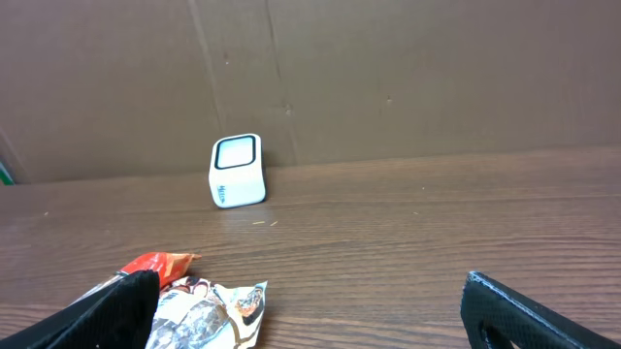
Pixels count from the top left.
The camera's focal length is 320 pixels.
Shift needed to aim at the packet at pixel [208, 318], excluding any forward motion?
left by 8.9 centimetres, down by 16.0 centimetres
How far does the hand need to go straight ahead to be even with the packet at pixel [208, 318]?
~12.5 centimetres
